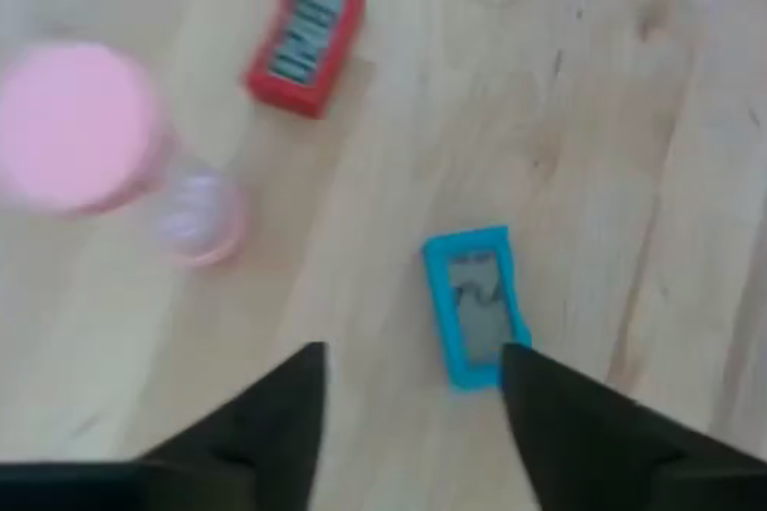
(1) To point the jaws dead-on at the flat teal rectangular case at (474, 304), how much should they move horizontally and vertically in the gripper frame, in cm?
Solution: It's 3.5 centimetres right and 2.7 centimetres down in the gripper's frame.
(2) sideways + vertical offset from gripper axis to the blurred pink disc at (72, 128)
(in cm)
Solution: Shift 8.1 centimetres left and 4.9 centimetres up.
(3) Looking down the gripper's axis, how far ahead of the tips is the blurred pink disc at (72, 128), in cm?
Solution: 2.4 centimetres forward.
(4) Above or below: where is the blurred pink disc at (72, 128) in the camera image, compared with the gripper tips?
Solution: The blurred pink disc at (72, 128) appears above the gripper tips in the camera image.
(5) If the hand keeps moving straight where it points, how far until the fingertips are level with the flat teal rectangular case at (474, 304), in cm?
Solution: 9.4 centimetres or so.
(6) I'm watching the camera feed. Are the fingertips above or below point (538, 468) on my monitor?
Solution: The fingertips appear above point (538, 468) in the picture.
